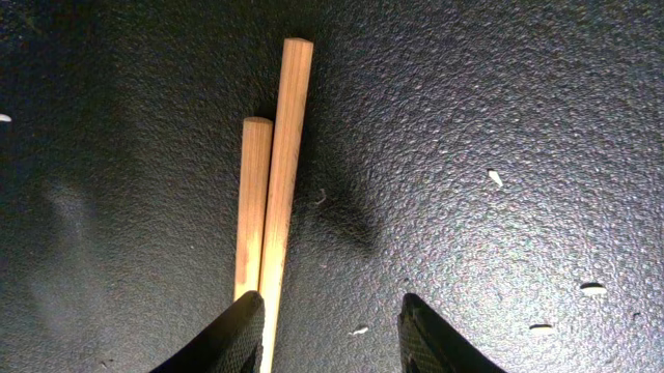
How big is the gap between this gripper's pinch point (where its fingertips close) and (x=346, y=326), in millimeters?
32

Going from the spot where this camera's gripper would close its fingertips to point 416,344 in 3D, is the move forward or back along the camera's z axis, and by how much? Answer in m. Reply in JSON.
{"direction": "back", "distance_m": 0.019}

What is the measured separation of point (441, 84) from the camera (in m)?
0.090

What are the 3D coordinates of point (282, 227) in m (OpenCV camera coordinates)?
(-0.014, 0.013, 0.103)

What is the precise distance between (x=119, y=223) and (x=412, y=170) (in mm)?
96

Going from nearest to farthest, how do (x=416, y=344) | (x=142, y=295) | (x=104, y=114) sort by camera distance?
(x=416, y=344), (x=104, y=114), (x=142, y=295)

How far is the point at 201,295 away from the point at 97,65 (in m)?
0.080

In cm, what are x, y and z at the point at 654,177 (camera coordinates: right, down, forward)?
(9.4, -0.2, 9.6)

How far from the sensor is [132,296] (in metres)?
0.122

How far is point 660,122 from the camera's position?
0.091 meters

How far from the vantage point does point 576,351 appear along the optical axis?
4.77 inches

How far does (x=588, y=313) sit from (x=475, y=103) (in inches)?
3.41

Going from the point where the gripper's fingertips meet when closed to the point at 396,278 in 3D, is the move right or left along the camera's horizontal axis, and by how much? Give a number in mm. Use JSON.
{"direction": "right", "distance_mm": 23}

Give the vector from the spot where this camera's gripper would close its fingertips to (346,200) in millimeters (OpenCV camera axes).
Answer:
(5, -30, 9)

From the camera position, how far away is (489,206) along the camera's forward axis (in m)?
0.102

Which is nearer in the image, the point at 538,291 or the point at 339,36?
the point at 339,36

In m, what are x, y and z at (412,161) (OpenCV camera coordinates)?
(0.024, -0.007, 0.098)

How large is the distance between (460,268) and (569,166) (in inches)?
1.75

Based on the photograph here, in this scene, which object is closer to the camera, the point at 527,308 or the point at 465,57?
the point at 465,57

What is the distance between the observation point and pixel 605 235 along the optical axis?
104 mm

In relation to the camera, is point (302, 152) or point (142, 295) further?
point (142, 295)

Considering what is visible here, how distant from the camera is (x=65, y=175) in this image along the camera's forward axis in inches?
4.11

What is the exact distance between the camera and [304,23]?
0.280 ft

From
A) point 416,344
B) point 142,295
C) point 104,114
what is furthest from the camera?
point 142,295

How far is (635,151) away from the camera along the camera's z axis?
9.4 cm

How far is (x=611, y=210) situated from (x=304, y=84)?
0.099 meters

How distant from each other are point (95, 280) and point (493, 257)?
13.8cm
